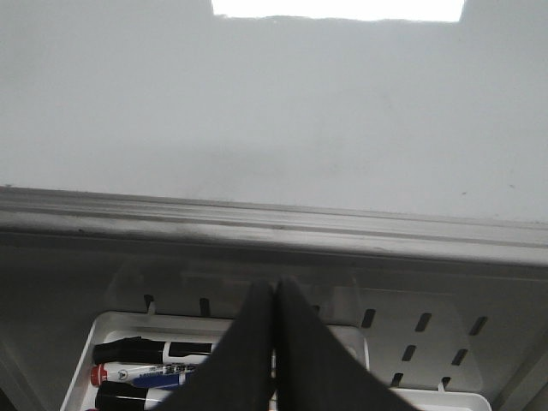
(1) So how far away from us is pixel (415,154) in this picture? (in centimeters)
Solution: Roughly 18.9 centimeters from the viewpoint.
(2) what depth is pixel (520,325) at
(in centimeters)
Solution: Somewhere near 29.7 centimeters.
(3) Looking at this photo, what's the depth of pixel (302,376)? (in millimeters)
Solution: It's 70 millimeters away.
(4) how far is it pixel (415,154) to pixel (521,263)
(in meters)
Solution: I'd say 0.065 meters.
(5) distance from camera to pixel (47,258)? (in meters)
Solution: I'd say 0.270 meters.
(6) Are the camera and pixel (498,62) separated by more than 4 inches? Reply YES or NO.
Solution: YES
